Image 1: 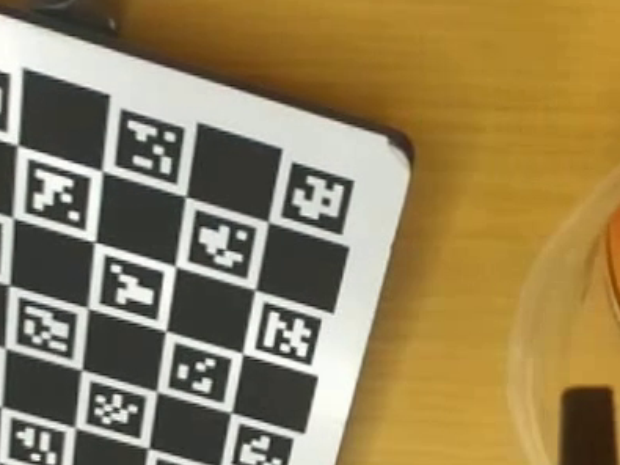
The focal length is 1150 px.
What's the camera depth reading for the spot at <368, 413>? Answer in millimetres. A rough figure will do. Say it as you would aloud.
three hundred twenty-three millimetres
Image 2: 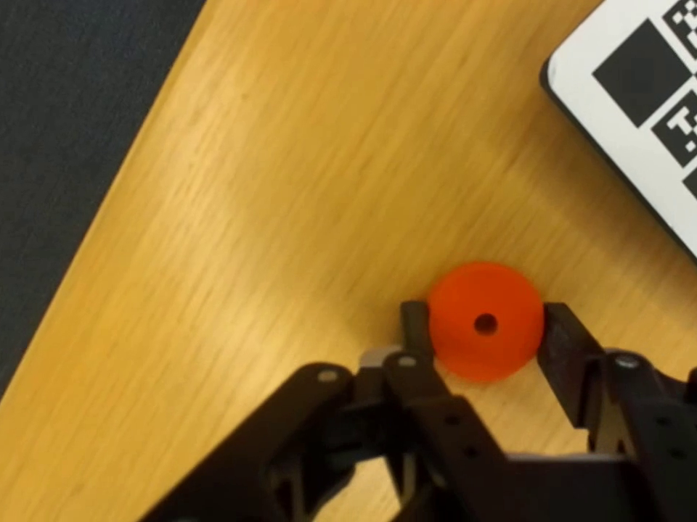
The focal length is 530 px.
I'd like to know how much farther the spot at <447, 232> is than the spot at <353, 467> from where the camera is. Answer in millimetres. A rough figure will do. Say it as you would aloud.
forty-eight millimetres
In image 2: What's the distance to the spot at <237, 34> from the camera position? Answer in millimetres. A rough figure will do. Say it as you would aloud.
one hundred sixty-three millimetres
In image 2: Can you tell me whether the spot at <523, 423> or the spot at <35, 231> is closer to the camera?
the spot at <523, 423>
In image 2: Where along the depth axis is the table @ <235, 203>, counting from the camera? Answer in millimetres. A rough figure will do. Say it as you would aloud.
one hundred seventy-one millimetres
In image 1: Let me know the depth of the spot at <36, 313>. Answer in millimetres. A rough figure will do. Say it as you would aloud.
three hundred seventeen millimetres
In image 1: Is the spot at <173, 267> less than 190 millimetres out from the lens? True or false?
false
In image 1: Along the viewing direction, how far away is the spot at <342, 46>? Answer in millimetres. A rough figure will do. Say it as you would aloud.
two hundred eighty-three millimetres
